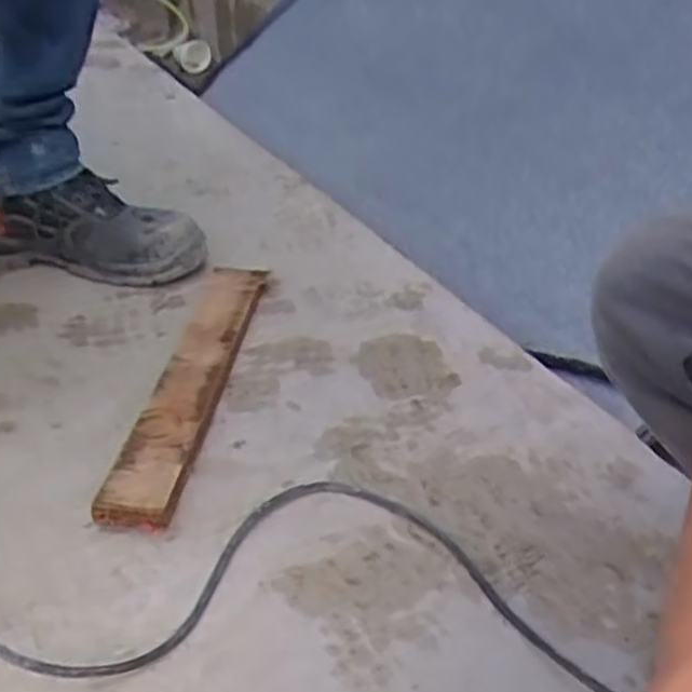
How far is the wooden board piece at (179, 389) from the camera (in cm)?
79.2
